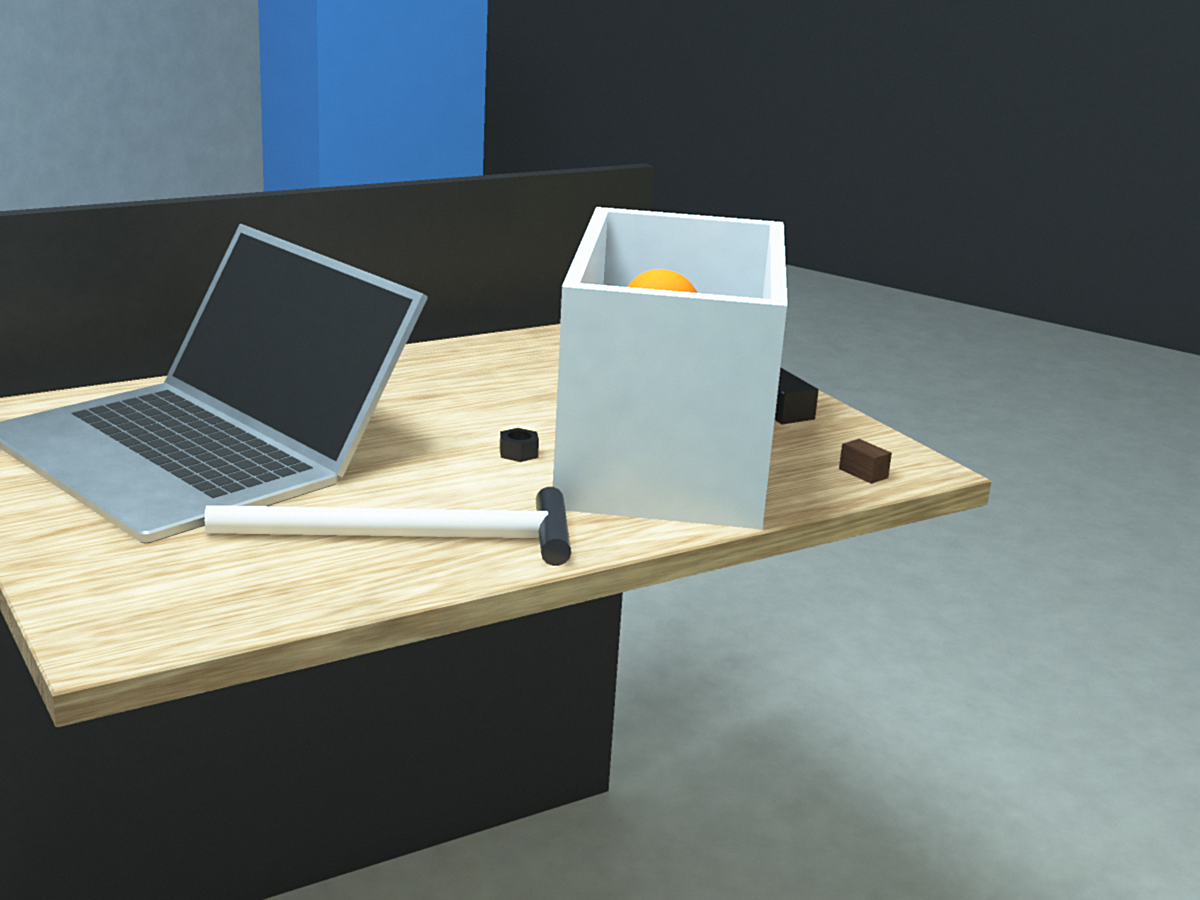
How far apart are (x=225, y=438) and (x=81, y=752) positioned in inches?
24.15

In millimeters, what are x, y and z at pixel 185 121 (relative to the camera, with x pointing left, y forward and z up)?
(1371, 5015, 1087)

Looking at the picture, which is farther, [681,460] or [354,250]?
[354,250]

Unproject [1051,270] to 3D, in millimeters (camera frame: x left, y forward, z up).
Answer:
(-1442, 4842, 573)

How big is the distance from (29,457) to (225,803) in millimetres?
759

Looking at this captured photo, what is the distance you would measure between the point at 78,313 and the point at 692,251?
27.18 inches

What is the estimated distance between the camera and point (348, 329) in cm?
150.6

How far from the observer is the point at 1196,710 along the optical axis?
9.021 feet

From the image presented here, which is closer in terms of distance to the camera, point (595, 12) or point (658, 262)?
point (658, 262)

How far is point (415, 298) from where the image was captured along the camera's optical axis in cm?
146.5

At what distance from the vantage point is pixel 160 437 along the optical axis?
1.511 m

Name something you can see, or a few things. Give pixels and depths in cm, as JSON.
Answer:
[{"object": "hammer", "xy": [406, 523], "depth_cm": 135.1}, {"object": "block", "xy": [865, 461], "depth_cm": 153.6}]

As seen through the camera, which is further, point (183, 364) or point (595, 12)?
point (595, 12)

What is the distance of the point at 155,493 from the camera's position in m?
1.392

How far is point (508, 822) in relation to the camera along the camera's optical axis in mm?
2331

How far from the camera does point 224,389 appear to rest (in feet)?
5.212

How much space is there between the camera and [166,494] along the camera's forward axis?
139.1 cm

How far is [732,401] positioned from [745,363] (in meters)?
0.038
